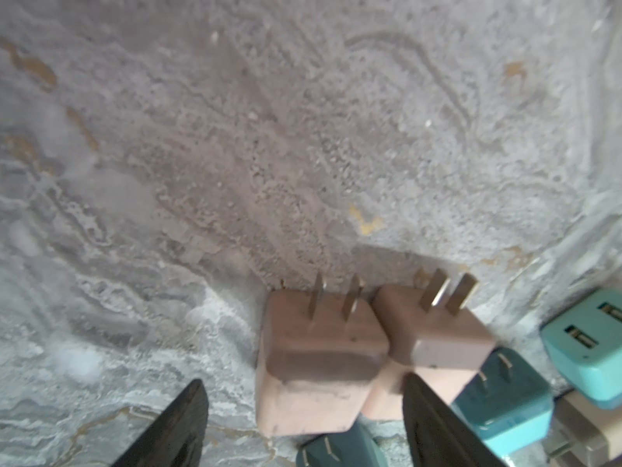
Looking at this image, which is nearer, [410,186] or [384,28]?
[384,28]

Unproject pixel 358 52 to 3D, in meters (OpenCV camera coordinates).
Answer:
(0.013, -0.046, 0.072)

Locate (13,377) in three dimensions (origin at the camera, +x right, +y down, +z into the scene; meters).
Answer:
(-0.108, 0.049, 0.091)

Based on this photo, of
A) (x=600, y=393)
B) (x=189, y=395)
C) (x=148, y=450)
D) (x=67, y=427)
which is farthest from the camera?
(x=600, y=393)

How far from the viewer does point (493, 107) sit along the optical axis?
0.281 ft

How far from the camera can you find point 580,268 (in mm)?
127

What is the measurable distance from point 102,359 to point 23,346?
24 mm

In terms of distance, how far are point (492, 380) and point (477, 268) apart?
0.061 meters

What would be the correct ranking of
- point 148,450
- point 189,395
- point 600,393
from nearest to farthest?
point 148,450
point 189,395
point 600,393

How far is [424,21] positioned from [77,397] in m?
0.171

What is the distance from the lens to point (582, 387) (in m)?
0.134

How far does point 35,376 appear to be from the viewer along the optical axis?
0.303ft

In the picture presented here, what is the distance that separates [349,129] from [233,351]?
9.0 centimetres

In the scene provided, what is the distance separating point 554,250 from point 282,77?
0.438 ft

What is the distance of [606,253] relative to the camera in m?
0.127

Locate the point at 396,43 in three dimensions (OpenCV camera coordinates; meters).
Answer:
(0.023, -0.048, 0.073)

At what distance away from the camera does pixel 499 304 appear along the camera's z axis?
0.127 meters

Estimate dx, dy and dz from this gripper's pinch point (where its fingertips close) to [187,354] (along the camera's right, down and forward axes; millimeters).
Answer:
(-47, -7, 8)

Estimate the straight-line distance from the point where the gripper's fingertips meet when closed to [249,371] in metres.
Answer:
0.031

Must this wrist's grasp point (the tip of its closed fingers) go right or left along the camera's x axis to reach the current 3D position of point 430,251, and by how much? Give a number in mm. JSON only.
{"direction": "right", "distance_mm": 50}

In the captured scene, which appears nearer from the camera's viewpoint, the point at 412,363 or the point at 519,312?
the point at 412,363

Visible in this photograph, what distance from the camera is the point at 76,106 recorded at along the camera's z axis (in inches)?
2.51

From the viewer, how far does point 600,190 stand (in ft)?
0.359

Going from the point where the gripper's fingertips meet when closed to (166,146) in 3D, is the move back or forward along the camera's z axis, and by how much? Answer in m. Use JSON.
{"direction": "back", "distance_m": 0.023}

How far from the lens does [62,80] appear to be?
0.201 ft

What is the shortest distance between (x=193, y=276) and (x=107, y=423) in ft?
0.267

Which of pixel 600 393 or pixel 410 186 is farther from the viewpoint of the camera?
pixel 600 393
